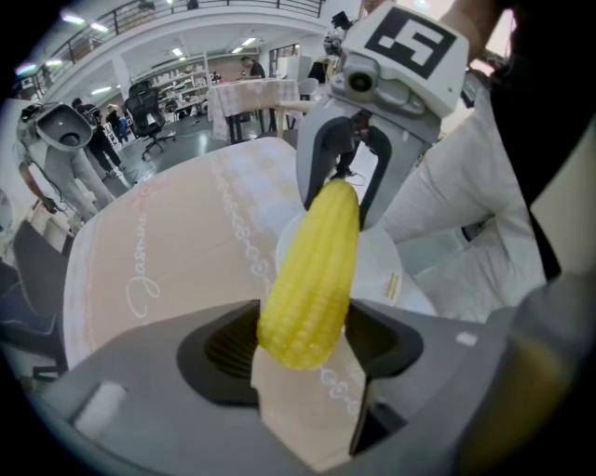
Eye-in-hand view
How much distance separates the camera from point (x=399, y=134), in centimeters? It's roughly 8.6 cm from the lens.
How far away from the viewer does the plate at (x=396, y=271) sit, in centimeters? Around 14.7 cm.
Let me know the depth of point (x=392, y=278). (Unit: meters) It's roughly 0.143 m from the lens.
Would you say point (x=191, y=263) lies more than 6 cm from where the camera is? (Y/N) Y
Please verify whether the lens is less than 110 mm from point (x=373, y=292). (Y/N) N
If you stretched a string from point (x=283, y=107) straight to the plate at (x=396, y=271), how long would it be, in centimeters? My estimate is 73.4 cm.
